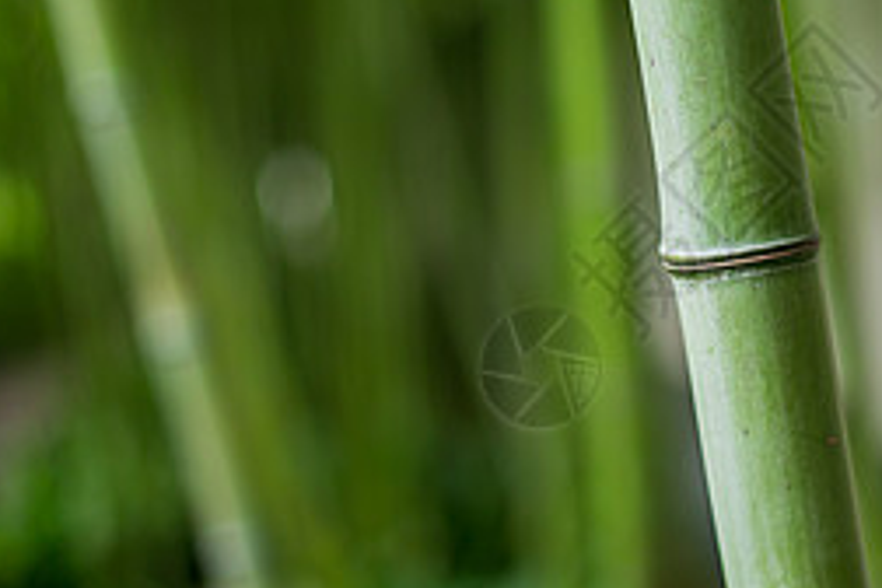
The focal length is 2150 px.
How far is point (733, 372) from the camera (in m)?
0.601
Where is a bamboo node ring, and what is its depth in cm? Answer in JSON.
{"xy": [743, 257], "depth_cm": 59.4}
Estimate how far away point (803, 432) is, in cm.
60.0
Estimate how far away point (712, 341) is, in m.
0.604
